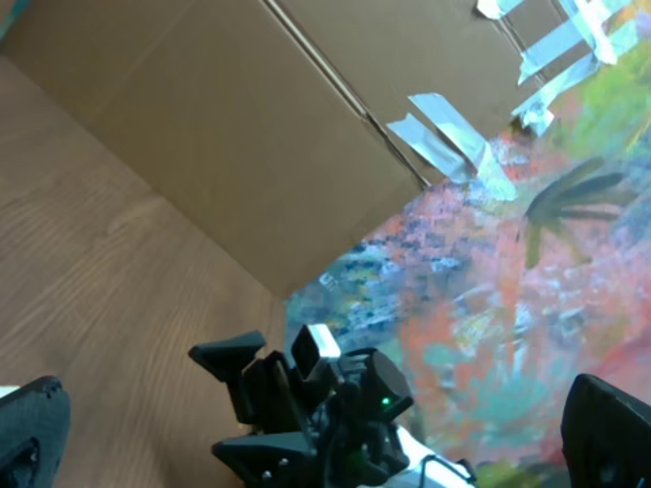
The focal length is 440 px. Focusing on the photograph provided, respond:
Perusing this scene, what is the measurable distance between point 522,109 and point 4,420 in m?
1.047

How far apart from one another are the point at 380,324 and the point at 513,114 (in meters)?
0.590

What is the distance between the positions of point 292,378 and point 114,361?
272 millimetres

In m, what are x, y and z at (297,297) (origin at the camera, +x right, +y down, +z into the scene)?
(-0.072, 0.135, 1.115)

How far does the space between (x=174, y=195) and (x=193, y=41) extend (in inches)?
12.69

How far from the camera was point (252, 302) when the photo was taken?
96.6cm

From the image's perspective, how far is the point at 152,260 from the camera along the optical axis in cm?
77.3

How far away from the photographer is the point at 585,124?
0.980 meters

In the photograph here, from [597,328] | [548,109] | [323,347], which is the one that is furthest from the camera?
[597,328]

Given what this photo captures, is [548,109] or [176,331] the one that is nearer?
[176,331]

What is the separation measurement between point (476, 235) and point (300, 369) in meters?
0.772

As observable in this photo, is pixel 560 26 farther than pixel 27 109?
Yes

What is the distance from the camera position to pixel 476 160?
3.272ft

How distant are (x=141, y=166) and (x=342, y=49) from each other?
0.485 metres

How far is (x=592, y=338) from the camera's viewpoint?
1.245 metres

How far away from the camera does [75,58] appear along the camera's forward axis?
0.839m

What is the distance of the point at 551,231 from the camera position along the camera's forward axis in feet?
3.580

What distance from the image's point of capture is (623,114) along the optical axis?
38.50 inches

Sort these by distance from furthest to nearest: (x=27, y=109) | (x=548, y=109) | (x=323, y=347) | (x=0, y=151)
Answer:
1. (x=548, y=109)
2. (x=27, y=109)
3. (x=0, y=151)
4. (x=323, y=347)

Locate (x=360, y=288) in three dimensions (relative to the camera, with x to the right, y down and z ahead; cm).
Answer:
(8.5, 11.1, 111.8)

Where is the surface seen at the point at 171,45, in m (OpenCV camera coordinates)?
(-0.301, -0.388, 0.842)

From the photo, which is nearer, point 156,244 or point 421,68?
point 156,244

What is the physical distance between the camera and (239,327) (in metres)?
0.854
